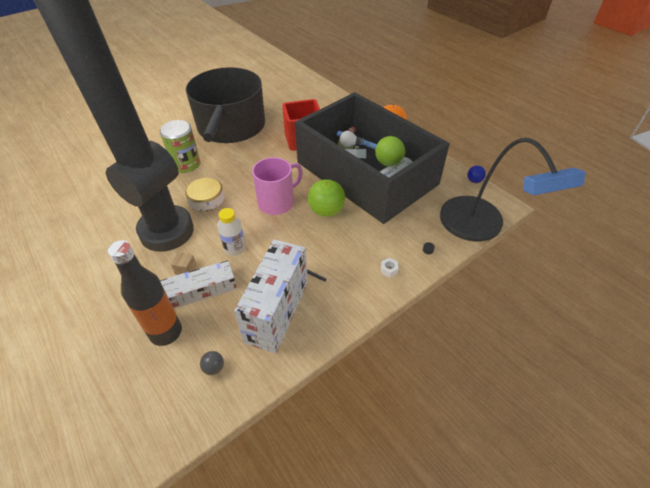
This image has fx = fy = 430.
> Is the camera closer to the can at <205, 194> than to the spot at <514, 316>?
Yes.
> Is the camera closer to the spot at <327, 198> than to the spot at <228, 32>?
Yes.
> Is the camera closer to the bottle at <145, 296> than to the cube at <183, 263>?
Yes.
> Is the camera closer to the spot at <145, 91> than to the ball at <476, 174>?
No.
> Is the camera closer to the spot at <201, 106> than to the spot at <436, 343>?
Yes.
> Depth reading at the spot at <291, 408>? A rough figure will do. Use a full sentence.
The camera depth at the spot at <291, 408> is 132cm.
